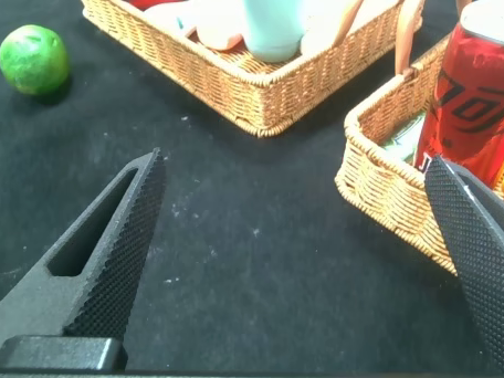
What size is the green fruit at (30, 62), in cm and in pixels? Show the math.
Real size ≈ 6.6 cm
Endpoints: (4, 75), (63, 46)
Apparent size = sqrt((63 - 4)^2 + (75 - 46)^2) = 66 px
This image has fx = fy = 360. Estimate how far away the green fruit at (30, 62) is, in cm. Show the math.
Depth = focal length * real size / apparent size = 360 * 6.6 / 66 = 36.0 cm
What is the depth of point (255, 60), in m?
0.423
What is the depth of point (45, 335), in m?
0.064
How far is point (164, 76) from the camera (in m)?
0.424
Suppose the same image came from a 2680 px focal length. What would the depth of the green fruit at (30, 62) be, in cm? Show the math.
Depth = focal length * real size / apparent size = 2680 * 6.6 / 66 = 268.0 cm
